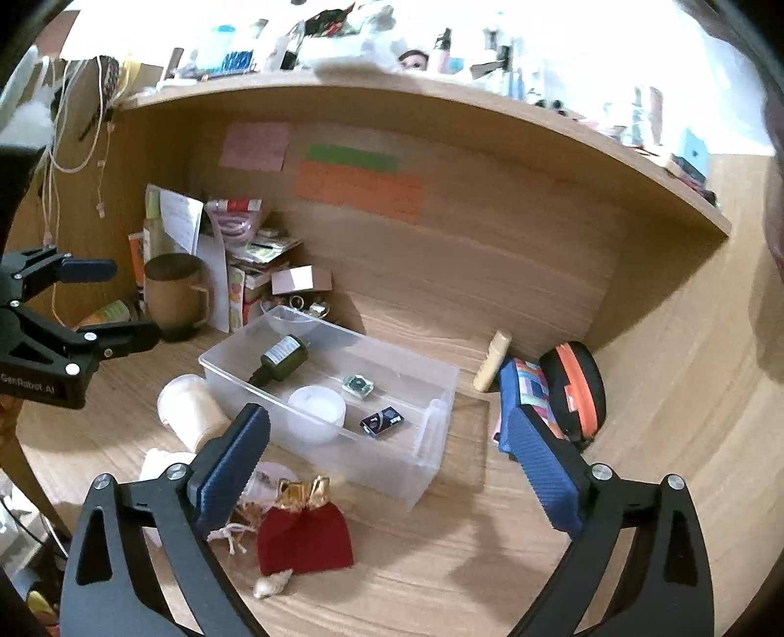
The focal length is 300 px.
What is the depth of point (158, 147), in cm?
34.9
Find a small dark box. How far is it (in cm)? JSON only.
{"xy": [385, 419], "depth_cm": 35.1}
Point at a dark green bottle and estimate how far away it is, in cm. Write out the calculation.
Pixel: (287, 355)
Edges: (266, 351), (288, 376)
Size in pixels = sqrt((288 - 266)^2 + (376 - 351)^2) = 33 px
Actual size: about 4.1 cm
Depth = focal length * actual size / size in pixels = 300 * 4.1 / 33 = 37.3 cm
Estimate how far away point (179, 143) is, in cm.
39.2
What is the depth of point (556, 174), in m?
0.324
